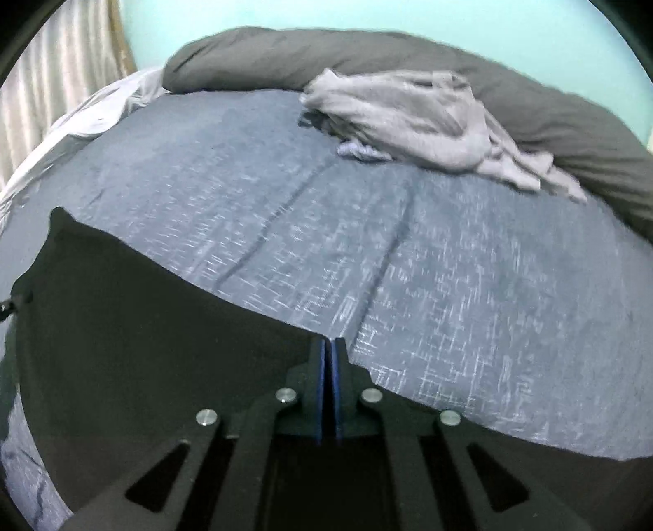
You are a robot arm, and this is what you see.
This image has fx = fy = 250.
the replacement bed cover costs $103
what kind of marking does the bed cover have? small pale crosshatched dashes
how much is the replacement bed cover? $103
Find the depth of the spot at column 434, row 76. 14 in
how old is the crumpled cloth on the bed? there's no way to tell its age from a photo.
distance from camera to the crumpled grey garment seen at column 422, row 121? 12 in
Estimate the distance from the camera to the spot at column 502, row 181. 12 in
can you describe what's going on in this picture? a gripper reaches in from the bottom over a bed with a blue-grey cover. a crumpled light grey cloth lies towards the far side, next to a rolled-up dark grey bedding edge. there's a pale turquoise wall behind it and some striped fabric at the upper left.
